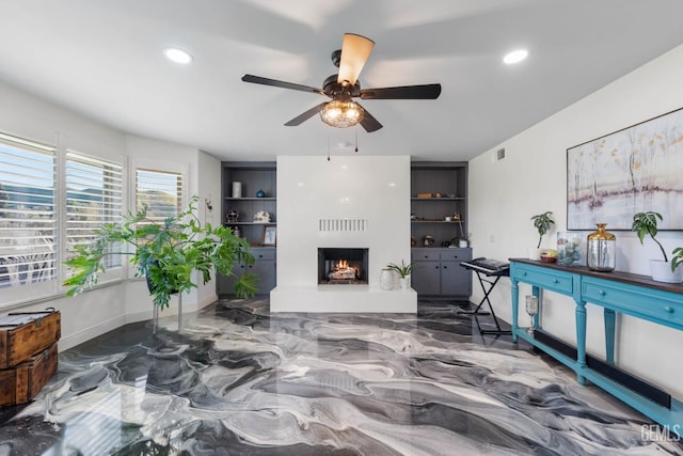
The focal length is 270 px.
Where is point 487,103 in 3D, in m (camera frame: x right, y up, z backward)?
(1.37, 1.17, -2.57)

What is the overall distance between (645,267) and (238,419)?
305 cm

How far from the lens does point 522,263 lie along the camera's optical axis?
9.30 feet

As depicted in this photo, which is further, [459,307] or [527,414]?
[459,307]

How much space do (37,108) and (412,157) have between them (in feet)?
14.9

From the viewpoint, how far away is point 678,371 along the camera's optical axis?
1.78 m

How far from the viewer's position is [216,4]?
1437 millimetres

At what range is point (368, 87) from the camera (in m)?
2.21

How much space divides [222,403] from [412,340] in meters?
1.99

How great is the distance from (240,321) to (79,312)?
5.54 feet

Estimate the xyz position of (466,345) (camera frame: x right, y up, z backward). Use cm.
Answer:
(134, -126, -294)

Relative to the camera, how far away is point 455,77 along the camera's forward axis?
2.13 m

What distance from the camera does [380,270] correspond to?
454cm

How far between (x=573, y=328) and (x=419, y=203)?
3031mm

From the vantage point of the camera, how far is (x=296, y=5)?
143cm

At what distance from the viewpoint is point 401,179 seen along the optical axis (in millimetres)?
4566

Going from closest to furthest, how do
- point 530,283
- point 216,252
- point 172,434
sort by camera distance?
point 172,434, point 530,283, point 216,252

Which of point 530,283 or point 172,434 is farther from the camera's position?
point 530,283

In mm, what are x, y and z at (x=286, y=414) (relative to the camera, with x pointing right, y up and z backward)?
(-373, -1268, -1862)

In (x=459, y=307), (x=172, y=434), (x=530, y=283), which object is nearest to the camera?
(x=172, y=434)

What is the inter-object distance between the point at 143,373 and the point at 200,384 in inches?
23.8

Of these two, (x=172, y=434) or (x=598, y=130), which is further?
(x=598, y=130)

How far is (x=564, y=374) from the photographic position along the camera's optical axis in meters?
2.35
